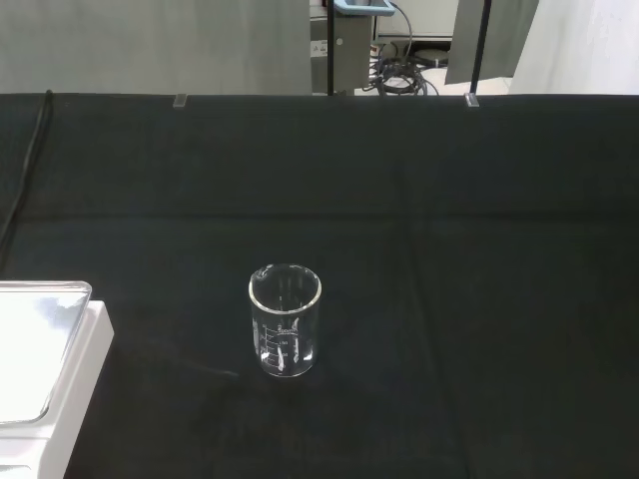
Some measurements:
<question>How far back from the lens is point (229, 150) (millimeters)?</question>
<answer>Looks like 919 mm.</answer>
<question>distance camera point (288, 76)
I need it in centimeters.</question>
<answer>Its depth is about 174.1 cm.</answer>
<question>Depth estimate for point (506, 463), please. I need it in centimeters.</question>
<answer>It's roughly 54.5 cm from the lens.</answer>
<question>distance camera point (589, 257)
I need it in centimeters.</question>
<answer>The depth is 75.3 cm.</answer>
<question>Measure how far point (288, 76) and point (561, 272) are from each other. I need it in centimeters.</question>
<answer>119.3 cm</answer>
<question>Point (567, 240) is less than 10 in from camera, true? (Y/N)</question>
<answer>N</answer>
